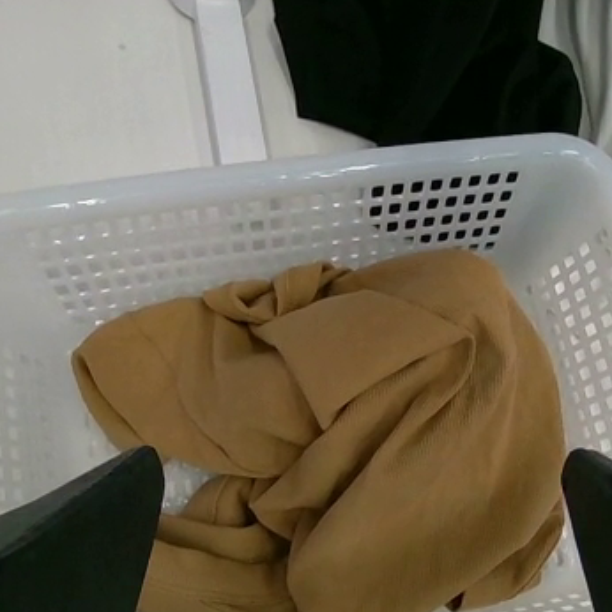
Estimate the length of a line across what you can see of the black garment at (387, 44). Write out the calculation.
Actual size ≈ 16.4 cm
Opposite edges: (286, 51), (536, 36)
Apparent size = √((536 - 286)² + (51 - 36)²) = 250 px
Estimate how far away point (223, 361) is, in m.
0.345
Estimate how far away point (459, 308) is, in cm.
30.6
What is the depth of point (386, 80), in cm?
42.6
